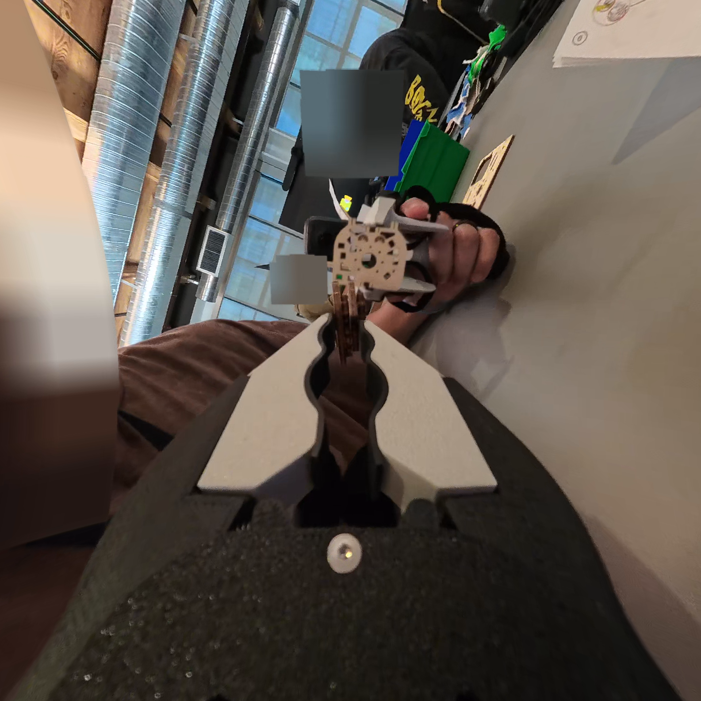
> Judge whether the surface at 276,169 lies more than 8 meters away from the camera. Answer yes or no.
no
> Give me the direct distance from the surface at 123,79 to the surface at 665,281. Give it in metres.
approximately 3.39 meters
> From where the camera sits, does the surface at 218,126 lie nearer than the surface at 224,34? Answer yes or no.
no
> depth check: the surface at 613,375 beyond the surface at 209,191? Answer yes or no.
no
> Between the surface at 123,79 and the surface at 665,281, which is nearer the lens?
the surface at 665,281
> What's the 3D distance the surface at 276,169 to the surface at 613,375? Give it in metres.
approximately 5.64 meters
